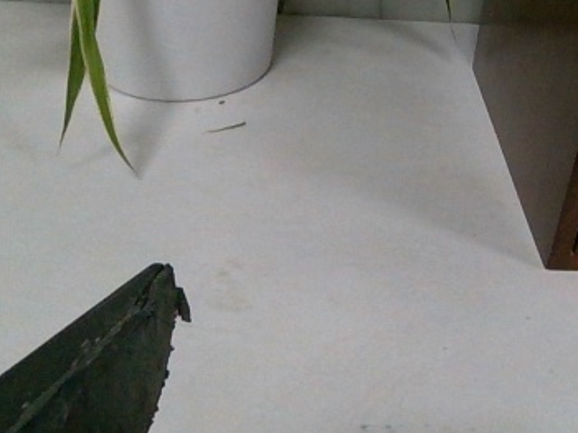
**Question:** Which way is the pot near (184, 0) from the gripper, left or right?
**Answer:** Left.

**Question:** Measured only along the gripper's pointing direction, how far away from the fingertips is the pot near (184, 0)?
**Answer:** 35.9cm.

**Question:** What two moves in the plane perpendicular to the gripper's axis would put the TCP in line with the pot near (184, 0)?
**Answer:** 14.2cm to the left, 5.7cm down.

